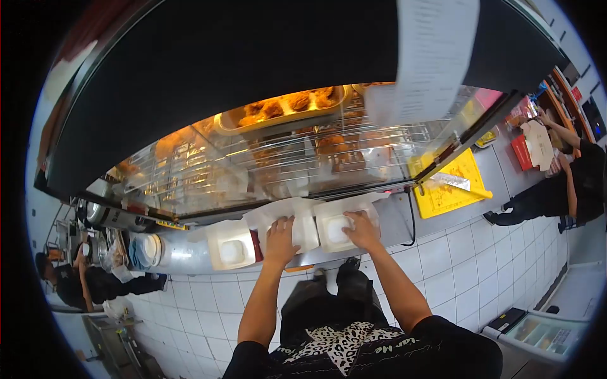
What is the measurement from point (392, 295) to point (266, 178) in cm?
48.5

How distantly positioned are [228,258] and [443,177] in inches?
33.32

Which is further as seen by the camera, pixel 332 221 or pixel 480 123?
pixel 332 221

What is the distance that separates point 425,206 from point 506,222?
5.559 ft

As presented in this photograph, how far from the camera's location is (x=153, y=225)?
0.68 metres

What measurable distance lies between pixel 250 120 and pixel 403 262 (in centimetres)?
148.0

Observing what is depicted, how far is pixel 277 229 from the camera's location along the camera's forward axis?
0.55 meters

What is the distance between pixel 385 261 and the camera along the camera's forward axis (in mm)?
441

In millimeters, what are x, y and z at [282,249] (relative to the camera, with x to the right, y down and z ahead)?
(-113, 166, 494)

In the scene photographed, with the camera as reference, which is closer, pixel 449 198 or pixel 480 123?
pixel 480 123

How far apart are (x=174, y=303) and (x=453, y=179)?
2.67 m

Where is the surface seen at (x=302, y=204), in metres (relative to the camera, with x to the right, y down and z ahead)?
(-0.070, 0.052, 0.605)

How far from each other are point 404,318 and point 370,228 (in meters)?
0.27

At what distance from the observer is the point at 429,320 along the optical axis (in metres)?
0.29

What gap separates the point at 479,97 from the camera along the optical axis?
22.8 cm

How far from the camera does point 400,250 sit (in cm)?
139.8

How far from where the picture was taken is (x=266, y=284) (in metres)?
0.41

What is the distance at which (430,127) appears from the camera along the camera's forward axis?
410mm

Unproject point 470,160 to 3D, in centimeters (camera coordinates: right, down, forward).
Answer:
(63.1, -11.8, 66.1)

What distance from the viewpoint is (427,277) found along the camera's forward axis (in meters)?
1.31
